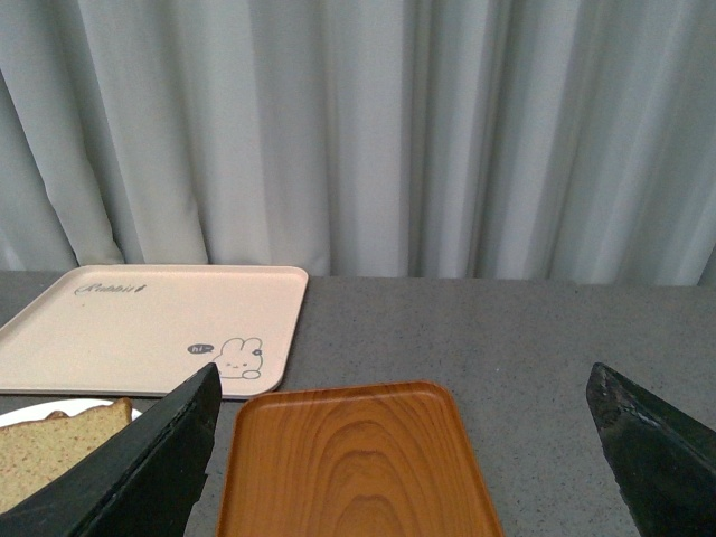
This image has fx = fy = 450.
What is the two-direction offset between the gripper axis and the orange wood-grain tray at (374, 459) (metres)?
right by 0.006 m / down by 0.275 m
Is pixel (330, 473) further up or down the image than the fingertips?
down
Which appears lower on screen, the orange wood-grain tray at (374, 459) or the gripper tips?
the orange wood-grain tray at (374, 459)
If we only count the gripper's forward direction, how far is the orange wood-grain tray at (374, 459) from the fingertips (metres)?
about 0.187 m
